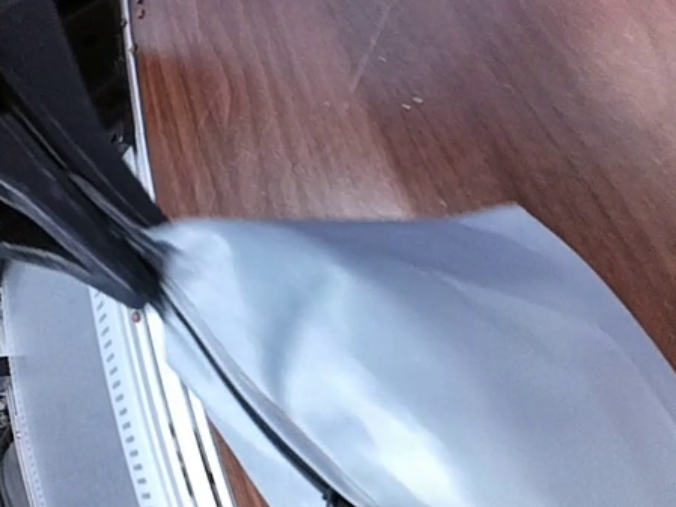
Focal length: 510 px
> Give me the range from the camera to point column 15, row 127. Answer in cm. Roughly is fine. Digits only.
9
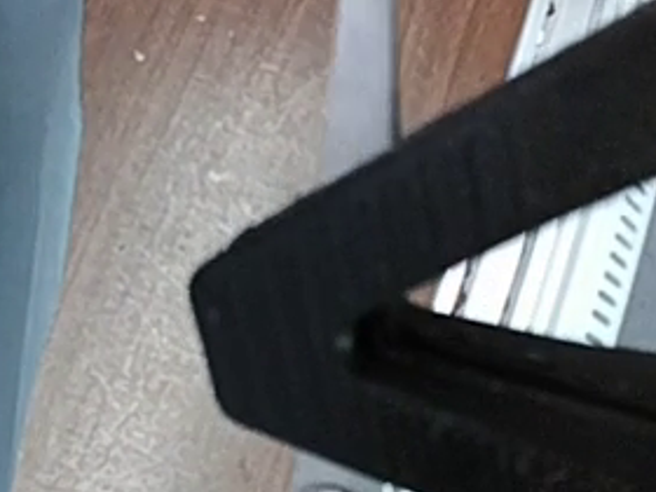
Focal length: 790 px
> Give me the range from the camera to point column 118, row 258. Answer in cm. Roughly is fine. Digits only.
26
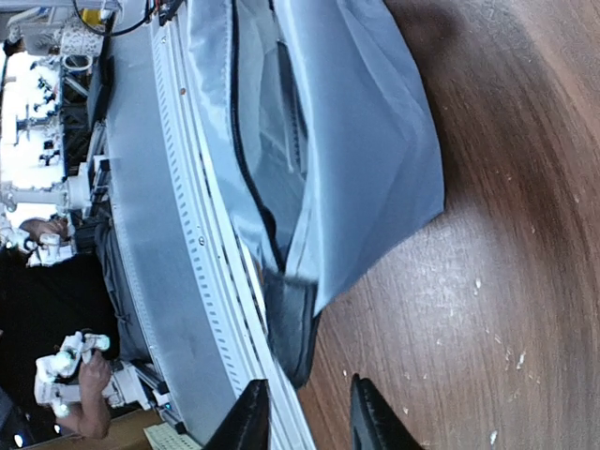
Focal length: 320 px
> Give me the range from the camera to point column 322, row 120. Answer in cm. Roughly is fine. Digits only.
8
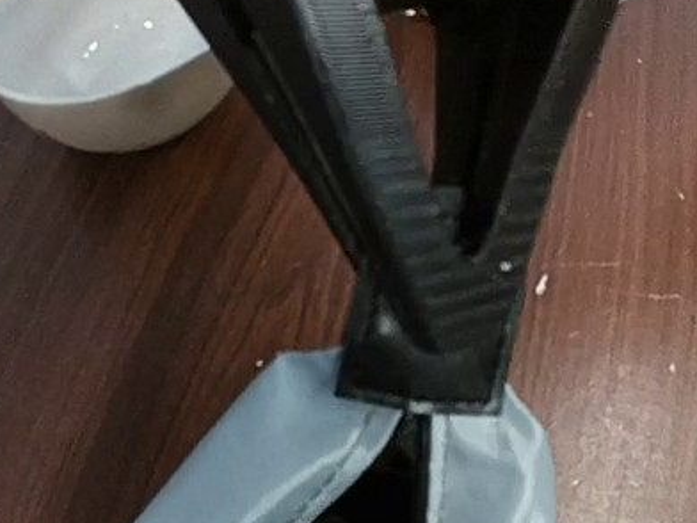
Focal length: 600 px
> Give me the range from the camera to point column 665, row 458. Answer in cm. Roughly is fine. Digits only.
20
